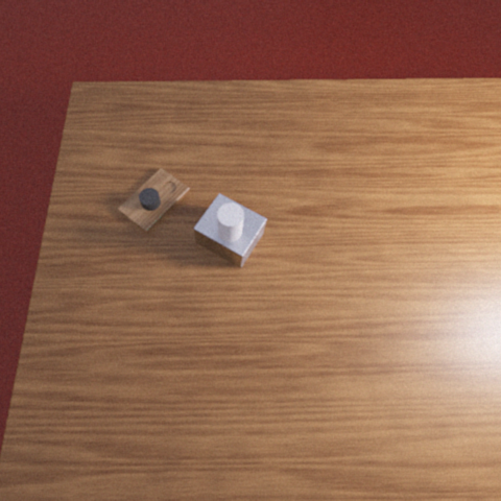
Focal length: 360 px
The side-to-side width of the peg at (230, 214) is 1.7 inches.
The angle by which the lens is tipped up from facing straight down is 24°.
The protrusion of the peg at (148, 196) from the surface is 0.9 inches.
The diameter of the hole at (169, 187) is 1.1 inches.
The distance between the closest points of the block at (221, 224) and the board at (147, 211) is 2.9 inches.
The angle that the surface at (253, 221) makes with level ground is 0°.
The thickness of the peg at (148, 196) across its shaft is 1.5 inches.
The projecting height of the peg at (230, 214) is 2.3 inches.
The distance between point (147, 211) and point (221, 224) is 7.6 inches.
